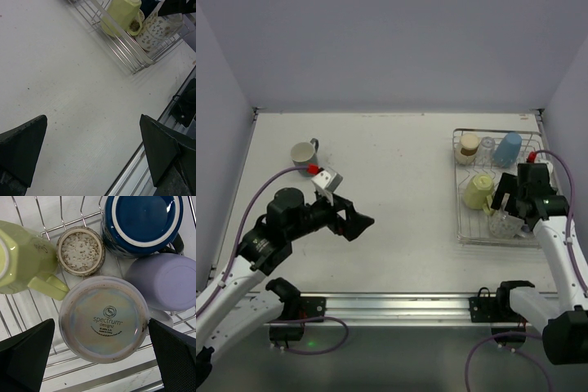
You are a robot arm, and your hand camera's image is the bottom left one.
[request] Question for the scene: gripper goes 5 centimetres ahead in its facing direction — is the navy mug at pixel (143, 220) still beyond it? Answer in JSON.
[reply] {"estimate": true}
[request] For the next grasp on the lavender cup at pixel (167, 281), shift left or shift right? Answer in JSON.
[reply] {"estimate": "right"}
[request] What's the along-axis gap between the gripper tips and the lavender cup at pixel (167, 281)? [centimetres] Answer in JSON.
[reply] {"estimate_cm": 2.6}
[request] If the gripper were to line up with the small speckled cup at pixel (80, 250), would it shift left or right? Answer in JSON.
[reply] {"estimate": "left"}
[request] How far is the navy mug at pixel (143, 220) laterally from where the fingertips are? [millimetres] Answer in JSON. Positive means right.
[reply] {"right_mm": 44}
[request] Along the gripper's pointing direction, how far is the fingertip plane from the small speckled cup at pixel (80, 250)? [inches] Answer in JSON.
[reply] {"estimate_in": 4.0}
